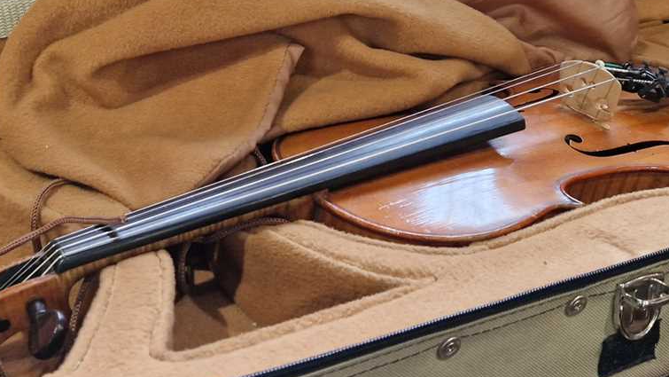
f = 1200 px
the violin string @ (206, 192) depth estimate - 68 centimeters.
